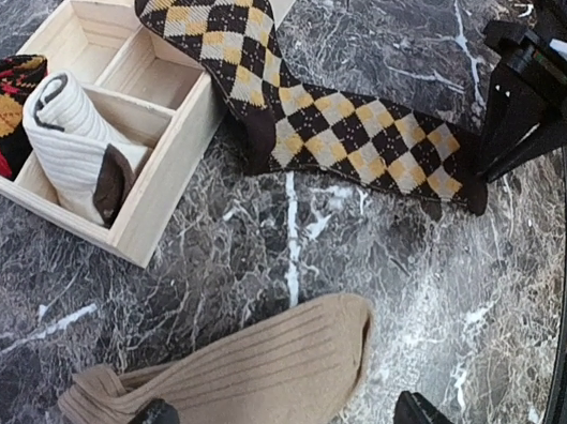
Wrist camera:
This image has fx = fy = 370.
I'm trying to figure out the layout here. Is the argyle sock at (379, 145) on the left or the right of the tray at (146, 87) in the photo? right
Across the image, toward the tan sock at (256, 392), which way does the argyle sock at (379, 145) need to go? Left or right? left
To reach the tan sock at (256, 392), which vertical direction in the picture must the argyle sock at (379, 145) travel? down
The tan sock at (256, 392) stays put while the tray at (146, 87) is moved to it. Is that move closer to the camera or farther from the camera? closer
